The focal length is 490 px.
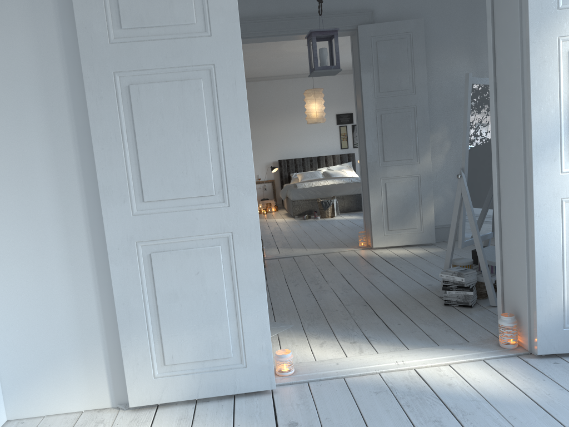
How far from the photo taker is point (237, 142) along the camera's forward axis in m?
2.12

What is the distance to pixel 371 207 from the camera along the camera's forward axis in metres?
5.30

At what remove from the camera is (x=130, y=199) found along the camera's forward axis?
2.12 meters

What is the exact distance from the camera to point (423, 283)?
386cm

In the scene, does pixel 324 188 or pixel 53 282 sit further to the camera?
pixel 324 188

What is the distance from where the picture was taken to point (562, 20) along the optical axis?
217cm

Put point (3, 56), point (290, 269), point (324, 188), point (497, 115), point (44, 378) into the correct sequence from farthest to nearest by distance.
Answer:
1. point (324, 188)
2. point (290, 269)
3. point (497, 115)
4. point (44, 378)
5. point (3, 56)

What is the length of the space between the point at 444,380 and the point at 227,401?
100cm

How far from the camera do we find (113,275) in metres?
2.15

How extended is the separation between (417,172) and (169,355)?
3.74m

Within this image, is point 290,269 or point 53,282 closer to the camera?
point 53,282

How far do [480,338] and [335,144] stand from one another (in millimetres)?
8498

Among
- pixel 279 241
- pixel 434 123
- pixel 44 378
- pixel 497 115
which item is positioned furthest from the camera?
pixel 279 241

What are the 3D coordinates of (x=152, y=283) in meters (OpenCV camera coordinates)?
(-0.58, 0.27, 2.17)

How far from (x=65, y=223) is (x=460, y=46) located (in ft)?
15.0

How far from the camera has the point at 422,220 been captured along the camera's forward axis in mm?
5282

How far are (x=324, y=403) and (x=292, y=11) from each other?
163 inches

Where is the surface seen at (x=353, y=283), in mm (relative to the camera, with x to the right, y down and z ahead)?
(567, 501, 4067)

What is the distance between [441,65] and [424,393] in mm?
4075

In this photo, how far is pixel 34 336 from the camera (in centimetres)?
222

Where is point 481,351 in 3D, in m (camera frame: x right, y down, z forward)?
(1.00, 0.65, 2.50)

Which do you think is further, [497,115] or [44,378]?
[497,115]

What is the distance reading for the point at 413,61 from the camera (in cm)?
507
